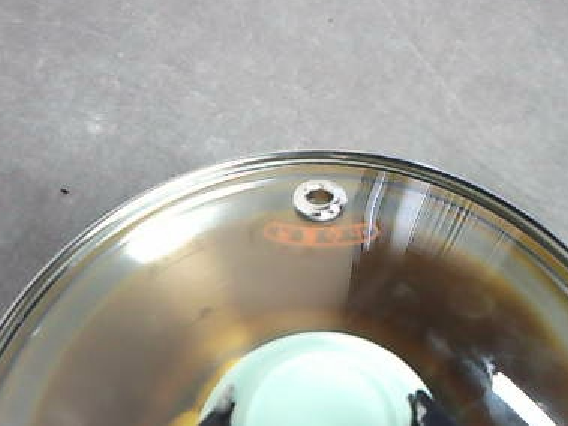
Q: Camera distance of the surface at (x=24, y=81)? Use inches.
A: 14.7in.
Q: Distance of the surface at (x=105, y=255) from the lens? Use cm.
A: 16.4cm.
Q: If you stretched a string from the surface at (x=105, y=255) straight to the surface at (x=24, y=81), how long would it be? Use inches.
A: 9.5in.
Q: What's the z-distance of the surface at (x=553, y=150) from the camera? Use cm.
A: 34.7cm.
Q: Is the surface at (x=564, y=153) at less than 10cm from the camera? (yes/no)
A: No.
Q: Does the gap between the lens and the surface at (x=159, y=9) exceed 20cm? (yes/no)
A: Yes.
